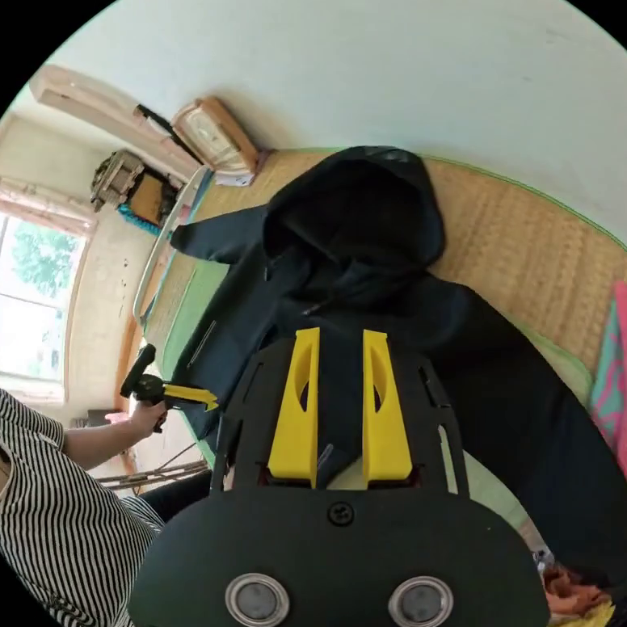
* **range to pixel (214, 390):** 528 mm
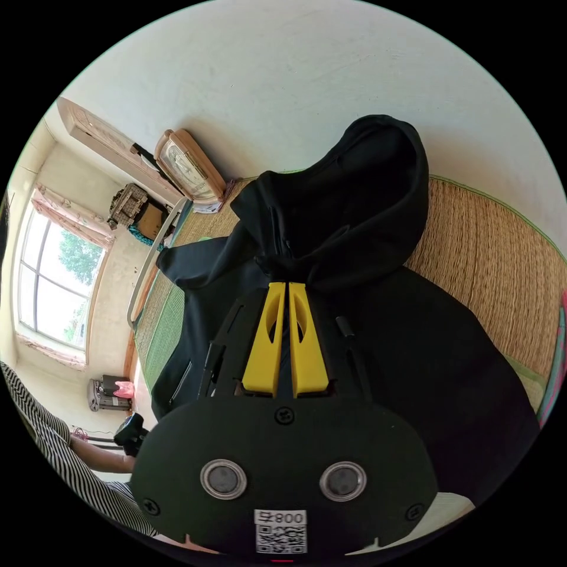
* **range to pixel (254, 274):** 301 mm
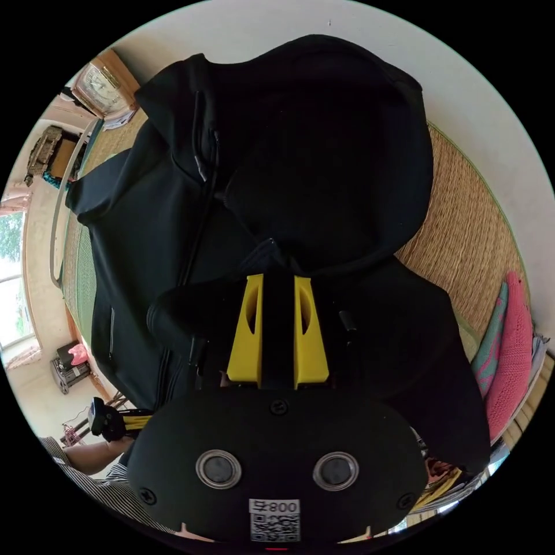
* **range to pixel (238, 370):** 61 mm
